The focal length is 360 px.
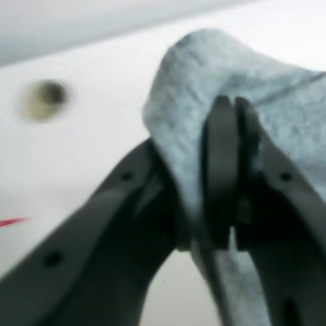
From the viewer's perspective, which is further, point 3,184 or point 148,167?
point 3,184

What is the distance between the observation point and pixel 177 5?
18.98 inches

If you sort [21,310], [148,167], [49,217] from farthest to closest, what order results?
[49,217], [148,167], [21,310]

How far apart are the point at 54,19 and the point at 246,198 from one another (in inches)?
19.30

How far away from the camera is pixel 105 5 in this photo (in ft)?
1.614

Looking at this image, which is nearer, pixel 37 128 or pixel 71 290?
pixel 71 290

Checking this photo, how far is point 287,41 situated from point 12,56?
1.262 ft

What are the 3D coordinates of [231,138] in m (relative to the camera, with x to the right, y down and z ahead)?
(0.019, -0.007, 0.096)

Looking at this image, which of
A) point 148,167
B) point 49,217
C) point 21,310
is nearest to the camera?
point 21,310

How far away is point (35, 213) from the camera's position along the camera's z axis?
39.6cm

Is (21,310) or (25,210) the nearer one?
(21,310)

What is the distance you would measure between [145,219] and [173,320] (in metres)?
0.259

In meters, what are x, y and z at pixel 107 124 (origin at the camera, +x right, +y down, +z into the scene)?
(-0.062, -0.045, 0.423)

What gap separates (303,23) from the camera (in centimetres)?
41.3

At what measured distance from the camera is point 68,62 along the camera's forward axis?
0.486 meters

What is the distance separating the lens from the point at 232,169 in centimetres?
9.3

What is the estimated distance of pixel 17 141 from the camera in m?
0.446

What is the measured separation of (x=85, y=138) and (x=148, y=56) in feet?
0.432

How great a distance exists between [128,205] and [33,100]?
1.401 ft

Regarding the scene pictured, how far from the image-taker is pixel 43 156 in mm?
427

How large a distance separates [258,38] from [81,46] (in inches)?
9.35

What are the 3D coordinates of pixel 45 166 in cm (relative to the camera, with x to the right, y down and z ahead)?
(-12.8, 0.3, 41.9)

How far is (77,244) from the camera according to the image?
69 millimetres
